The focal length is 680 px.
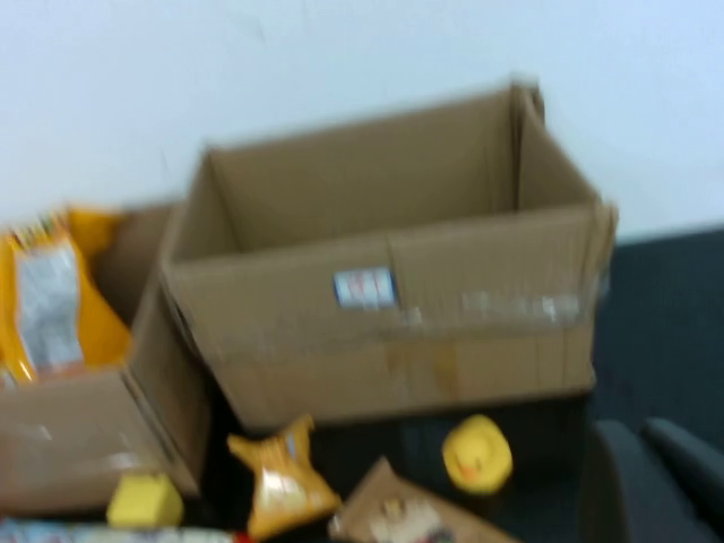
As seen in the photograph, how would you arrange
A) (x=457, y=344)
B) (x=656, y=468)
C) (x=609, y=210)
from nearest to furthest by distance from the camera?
(x=656, y=468) → (x=609, y=210) → (x=457, y=344)

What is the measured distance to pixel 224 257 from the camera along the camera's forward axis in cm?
57.2

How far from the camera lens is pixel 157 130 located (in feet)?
1.969

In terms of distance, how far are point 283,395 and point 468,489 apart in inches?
6.07

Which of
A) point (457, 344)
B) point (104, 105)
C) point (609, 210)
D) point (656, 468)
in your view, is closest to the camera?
point (656, 468)

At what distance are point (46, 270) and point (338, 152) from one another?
24.6 centimetres

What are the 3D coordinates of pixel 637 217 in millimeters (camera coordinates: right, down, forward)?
(268, -66, 667)

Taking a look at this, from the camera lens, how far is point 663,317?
0.583 m

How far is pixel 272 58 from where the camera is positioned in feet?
1.841

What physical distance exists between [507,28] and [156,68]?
0.934 feet

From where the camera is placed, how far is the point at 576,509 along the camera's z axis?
0.463m

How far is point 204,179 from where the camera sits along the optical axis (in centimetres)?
55.5

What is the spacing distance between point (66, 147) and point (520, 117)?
39.2 cm

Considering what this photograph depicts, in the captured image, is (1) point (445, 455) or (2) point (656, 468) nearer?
(2) point (656, 468)

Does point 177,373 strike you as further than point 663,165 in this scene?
No

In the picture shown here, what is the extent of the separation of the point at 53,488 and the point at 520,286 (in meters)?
0.383

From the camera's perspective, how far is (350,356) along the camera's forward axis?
0.497 m

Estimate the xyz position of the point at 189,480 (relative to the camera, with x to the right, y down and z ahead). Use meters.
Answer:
(-0.127, 0.145, 0.515)

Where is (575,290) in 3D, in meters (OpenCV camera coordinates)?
(0.140, 0.002, 0.447)

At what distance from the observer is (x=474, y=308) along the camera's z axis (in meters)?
0.460

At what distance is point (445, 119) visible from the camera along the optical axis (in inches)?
22.27

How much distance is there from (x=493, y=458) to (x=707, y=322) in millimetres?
234

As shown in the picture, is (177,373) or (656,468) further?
(177,373)
